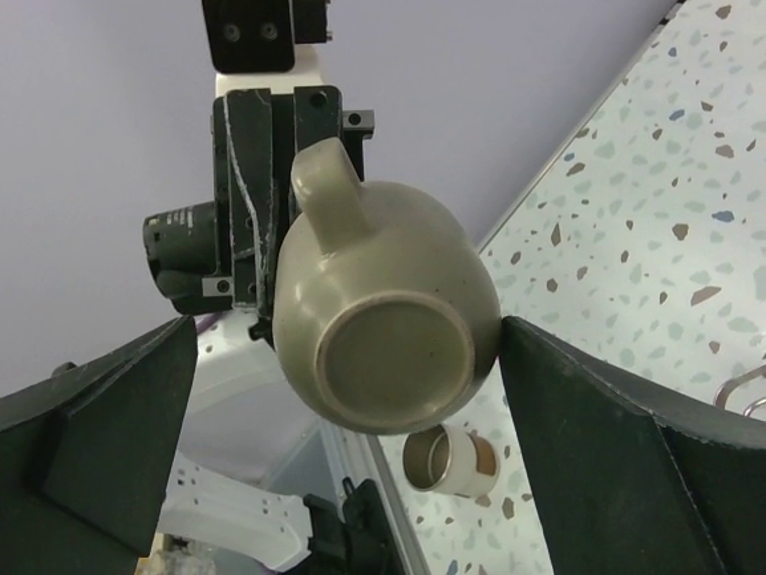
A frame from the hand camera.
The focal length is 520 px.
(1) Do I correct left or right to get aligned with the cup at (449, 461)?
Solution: right
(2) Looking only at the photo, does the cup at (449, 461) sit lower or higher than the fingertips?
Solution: lower
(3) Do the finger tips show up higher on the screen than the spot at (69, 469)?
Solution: yes
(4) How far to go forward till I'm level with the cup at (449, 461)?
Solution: 4.0 in
